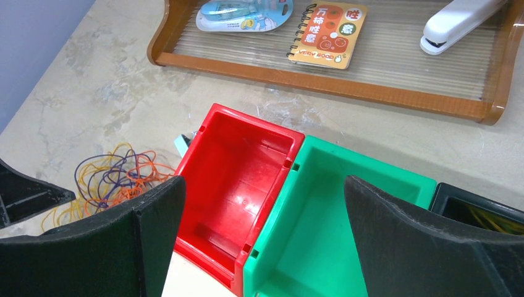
Input: After trading the spots of the stapler and the notebook, which way would the notebook have moved in the picture, left or right?
(a) left (b) right
Output: (b)
Input: If you nudge a selection box from the notebook to the stapler on this image using arrow keys, do you press right or left?
(a) right (b) left
Output: (a)
